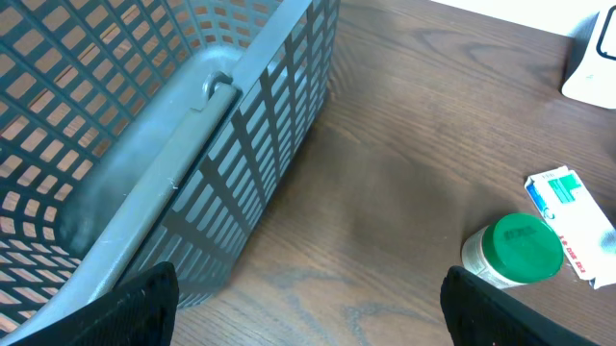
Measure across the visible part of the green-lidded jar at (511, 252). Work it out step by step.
Actual size: about 6.2 cm
Edge pixels: (502, 218), (520, 283)
Apparent size = sqrt((520 - 502)^2 + (283 - 218)^2) = 67 px
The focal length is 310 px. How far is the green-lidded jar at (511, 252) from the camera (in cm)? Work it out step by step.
Distance = focal length * actual size / apparent size = 310 * 6.2 / 67 = 28.7 cm
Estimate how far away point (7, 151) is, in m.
0.322
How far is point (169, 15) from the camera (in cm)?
42.1
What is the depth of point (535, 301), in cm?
35.4
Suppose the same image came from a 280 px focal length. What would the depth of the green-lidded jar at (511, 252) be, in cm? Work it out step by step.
Distance = focal length * actual size / apparent size = 280 * 6.2 / 67 = 25.9 cm
